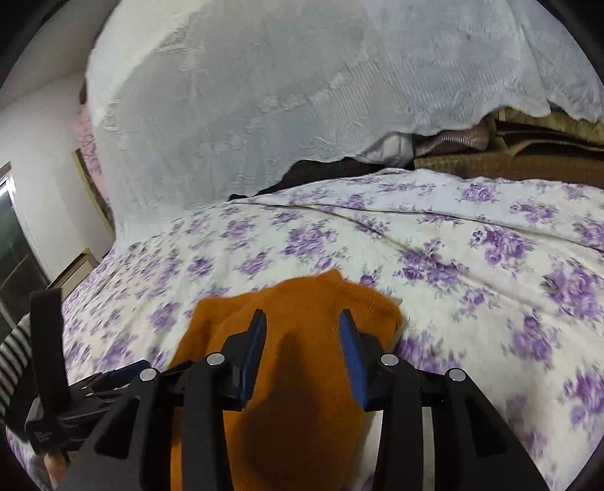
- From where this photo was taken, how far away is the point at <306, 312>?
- Roughly 5.7 inches
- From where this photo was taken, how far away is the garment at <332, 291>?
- Roughly 6.1 inches
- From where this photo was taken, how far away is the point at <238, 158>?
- Roughly 21.1 inches
